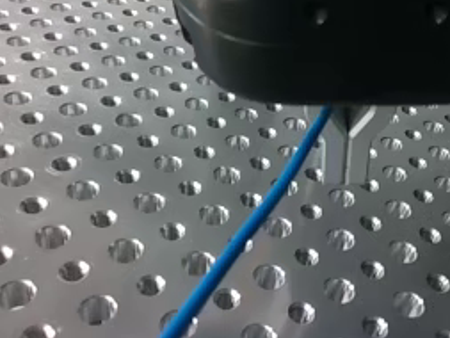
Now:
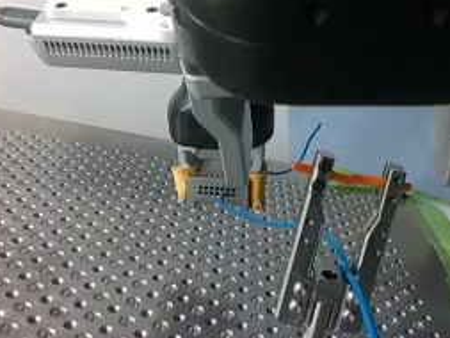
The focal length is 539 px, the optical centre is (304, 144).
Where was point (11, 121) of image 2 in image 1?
out of view
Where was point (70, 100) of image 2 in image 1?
out of view
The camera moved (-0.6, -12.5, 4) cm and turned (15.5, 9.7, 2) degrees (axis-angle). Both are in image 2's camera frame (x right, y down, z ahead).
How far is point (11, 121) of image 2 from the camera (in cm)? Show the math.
Match in image 1: out of view, so can't triangulate
Depth by eye ≈ 58.1 cm
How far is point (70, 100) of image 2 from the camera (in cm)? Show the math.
Match in image 1: out of view, so can't triangulate
Depth by eye ≈ 102.3 cm
